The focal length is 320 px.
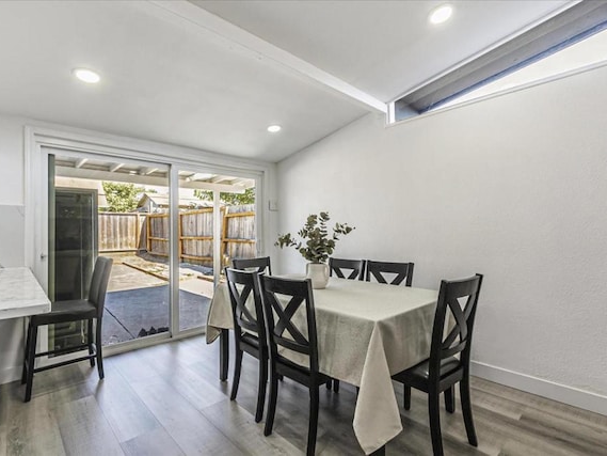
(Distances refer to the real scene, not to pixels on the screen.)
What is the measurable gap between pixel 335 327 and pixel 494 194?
1.81 meters

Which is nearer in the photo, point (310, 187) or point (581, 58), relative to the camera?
point (581, 58)

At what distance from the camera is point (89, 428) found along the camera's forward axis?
6.38 ft

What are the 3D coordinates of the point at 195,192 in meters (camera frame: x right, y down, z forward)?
(-1.27, -0.42, 3.80)

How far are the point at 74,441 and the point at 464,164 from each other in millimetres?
3311

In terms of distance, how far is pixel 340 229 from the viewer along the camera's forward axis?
2.59 meters

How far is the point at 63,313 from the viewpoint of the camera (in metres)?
2.45

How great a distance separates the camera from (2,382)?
254cm

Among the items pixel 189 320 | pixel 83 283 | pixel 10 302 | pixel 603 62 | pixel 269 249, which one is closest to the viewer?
pixel 10 302

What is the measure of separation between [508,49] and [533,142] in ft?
2.71

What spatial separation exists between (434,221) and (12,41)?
3222 millimetres

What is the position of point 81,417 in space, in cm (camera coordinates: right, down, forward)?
(-142, 121, 206)

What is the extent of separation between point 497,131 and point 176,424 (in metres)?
3.10

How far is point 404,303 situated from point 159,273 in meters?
2.76

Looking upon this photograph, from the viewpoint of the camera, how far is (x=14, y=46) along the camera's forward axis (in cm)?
193

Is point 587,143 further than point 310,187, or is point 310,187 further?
point 310,187

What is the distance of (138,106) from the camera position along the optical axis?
2.68 metres

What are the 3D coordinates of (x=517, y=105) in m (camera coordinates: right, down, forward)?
(1.64, -0.94, 2.41)

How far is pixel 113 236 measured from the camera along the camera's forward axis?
10.4ft

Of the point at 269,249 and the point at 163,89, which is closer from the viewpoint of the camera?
the point at 163,89

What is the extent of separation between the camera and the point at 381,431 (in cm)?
139

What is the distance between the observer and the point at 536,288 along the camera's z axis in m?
2.34

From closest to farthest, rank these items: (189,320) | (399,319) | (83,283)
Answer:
(399,319)
(83,283)
(189,320)
